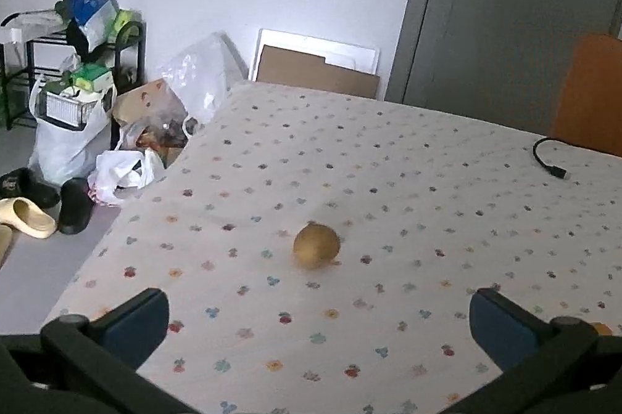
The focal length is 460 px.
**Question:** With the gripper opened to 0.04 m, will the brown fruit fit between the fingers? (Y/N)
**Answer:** Y.

